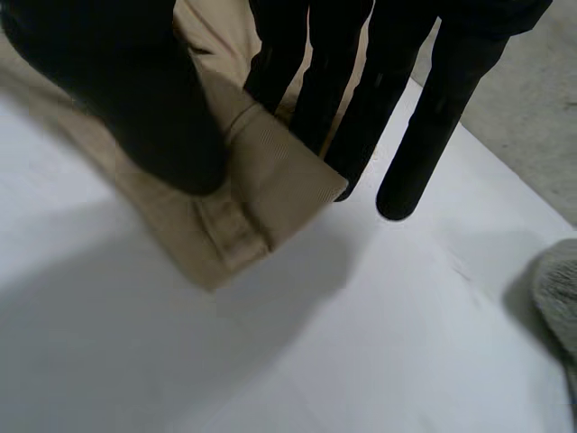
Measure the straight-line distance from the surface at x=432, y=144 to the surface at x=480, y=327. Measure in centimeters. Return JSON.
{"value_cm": 13.7}
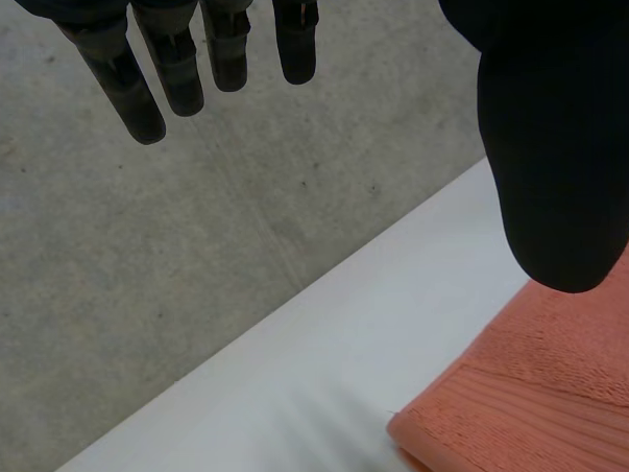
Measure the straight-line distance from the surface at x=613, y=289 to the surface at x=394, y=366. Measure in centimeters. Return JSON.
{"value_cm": 17.6}
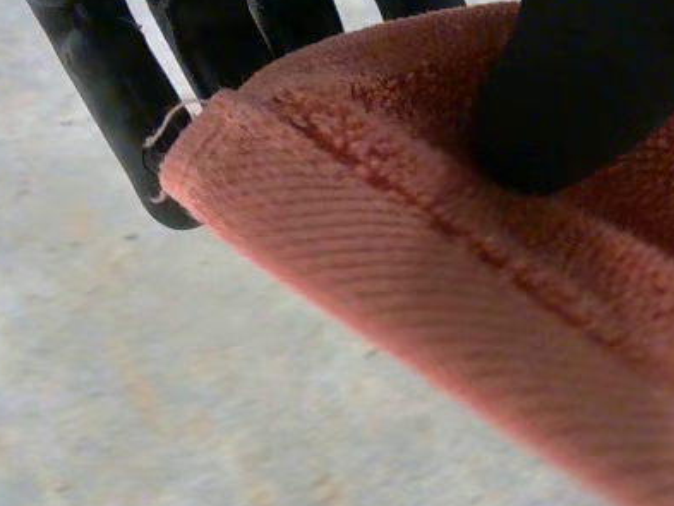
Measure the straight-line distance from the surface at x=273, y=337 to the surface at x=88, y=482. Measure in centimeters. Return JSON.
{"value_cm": 22.5}
